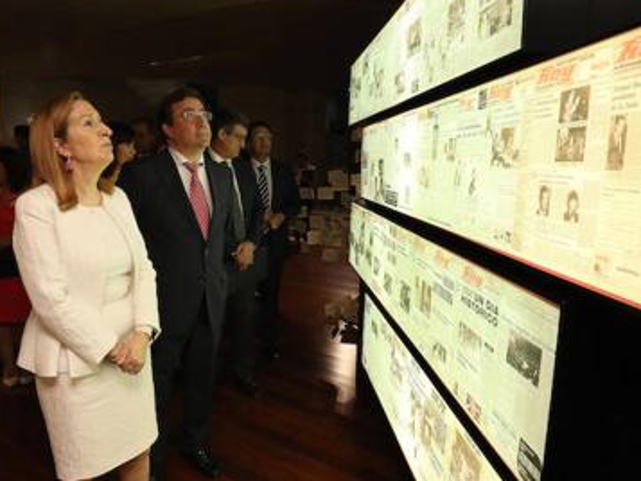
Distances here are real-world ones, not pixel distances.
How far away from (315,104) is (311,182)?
3444mm

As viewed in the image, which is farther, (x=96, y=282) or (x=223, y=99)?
(x=223, y=99)

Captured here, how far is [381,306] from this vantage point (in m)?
2.35

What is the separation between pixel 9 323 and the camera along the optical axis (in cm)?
295

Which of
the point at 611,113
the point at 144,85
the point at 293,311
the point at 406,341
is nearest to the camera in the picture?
the point at 611,113

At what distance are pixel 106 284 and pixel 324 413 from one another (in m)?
1.79

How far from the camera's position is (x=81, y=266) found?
1.47 metres

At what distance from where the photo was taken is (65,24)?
13.2 ft

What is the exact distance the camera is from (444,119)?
1.52 metres

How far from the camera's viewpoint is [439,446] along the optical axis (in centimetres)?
163

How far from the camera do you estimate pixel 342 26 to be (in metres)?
4.26

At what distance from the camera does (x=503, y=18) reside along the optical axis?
108 cm

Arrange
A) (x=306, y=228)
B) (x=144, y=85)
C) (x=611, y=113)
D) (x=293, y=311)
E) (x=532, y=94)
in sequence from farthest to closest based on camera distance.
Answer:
(x=144, y=85), (x=306, y=228), (x=293, y=311), (x=532, y=94), (x=611, y=113)

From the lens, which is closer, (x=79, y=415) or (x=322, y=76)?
(x=79, y=415)

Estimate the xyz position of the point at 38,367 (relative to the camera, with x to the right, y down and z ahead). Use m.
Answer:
(-0.90, 0.40, 1.47)

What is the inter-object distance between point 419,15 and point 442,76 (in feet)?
1.17

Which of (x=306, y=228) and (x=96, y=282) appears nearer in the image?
(x=96, y=282)

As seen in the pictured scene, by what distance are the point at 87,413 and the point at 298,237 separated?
4.86 m

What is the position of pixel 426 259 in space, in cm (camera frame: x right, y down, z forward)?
(35, 6, 166)

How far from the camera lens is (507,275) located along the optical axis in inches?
44.4

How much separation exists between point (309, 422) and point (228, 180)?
152cm

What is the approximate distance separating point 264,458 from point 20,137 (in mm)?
2870

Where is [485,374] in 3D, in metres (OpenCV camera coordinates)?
(0.40, 0.33, 1.22)
